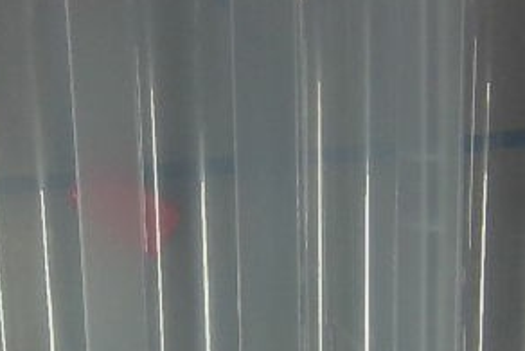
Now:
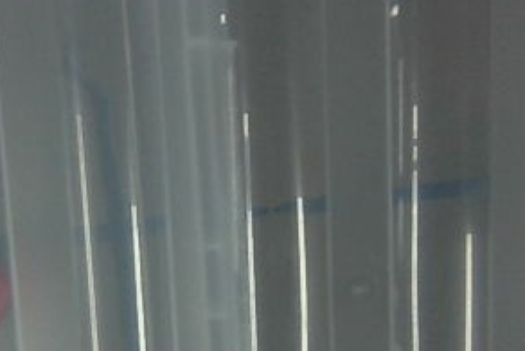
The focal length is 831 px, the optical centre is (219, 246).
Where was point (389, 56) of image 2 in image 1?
out of view
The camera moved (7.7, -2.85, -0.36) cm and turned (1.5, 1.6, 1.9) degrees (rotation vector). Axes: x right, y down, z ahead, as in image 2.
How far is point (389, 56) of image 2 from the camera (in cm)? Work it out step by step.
In image 1: out of view, so can't triangulate
Estimated depth: about 31.1 cm
